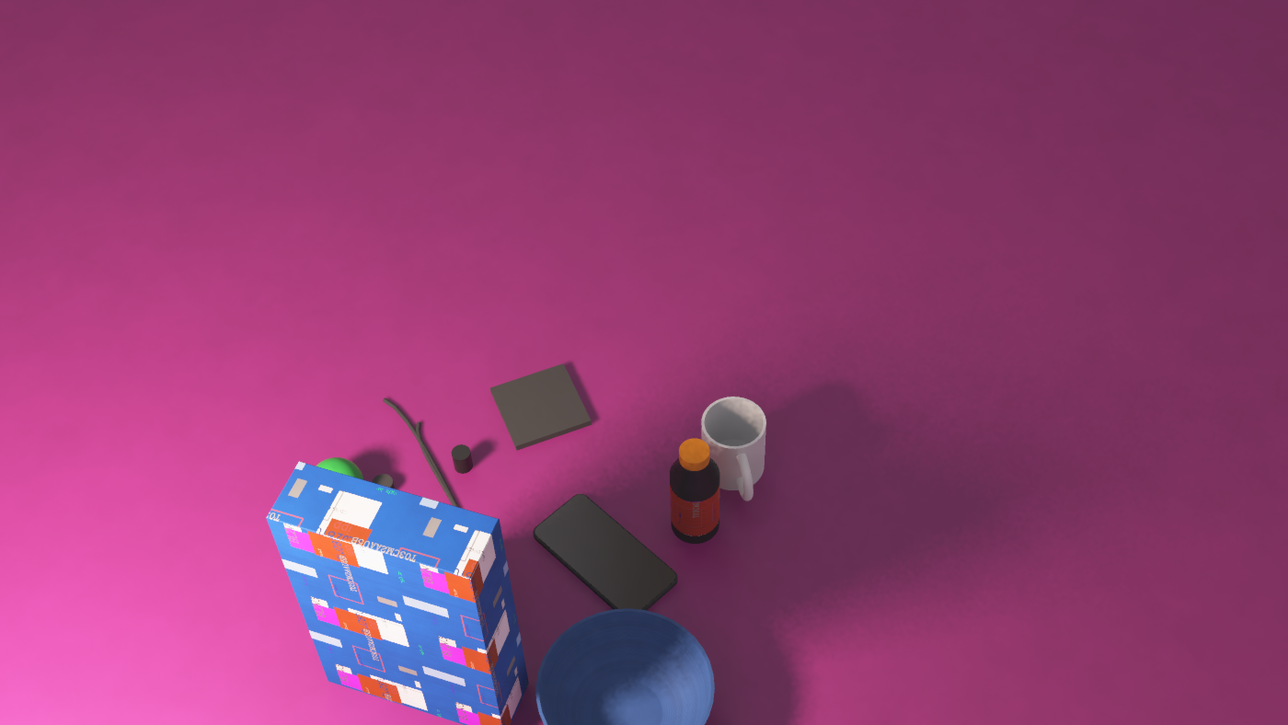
Question: Between the mug at x=736, y=431 and the box at x=403, y=595, how far is it? Use m. Format: JSON
Answer: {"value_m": 0.48}

Question: Straight-line distance, the spot at pixel x=616, y=451 to the tile at x=540, y=407? Use m. Format: JSON
Answer: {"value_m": 0.10}

Question: Tell me the distance from the camera to the box at x=403, y=595. Use m. Format: JSON
Answer: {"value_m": 1.41}

Question: is the camera less than 0.9 m away from the spot at pixel x=727, y=420
Format: JSON
Answer: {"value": false}

